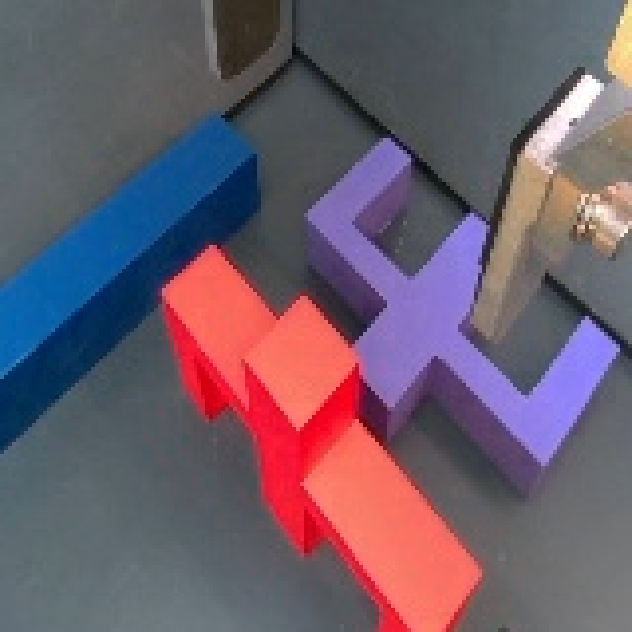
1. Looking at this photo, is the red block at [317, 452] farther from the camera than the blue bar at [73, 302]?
no
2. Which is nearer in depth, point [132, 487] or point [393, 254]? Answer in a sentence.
Depth-wise, of point [132, 487] and point [393, 254], the nearer is point [132, 487].
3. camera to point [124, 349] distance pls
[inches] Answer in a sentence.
Along the camera's viewing axis, point [124, 349] is 13.3 in out.
